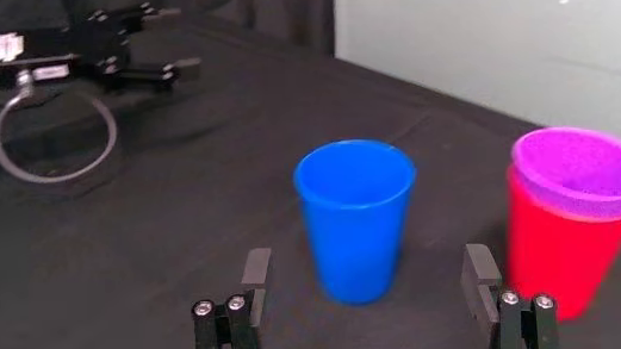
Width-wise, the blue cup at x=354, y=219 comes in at 6 cm.
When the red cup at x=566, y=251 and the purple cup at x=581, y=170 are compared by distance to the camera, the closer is the red cup.
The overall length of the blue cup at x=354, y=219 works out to 10 cm.
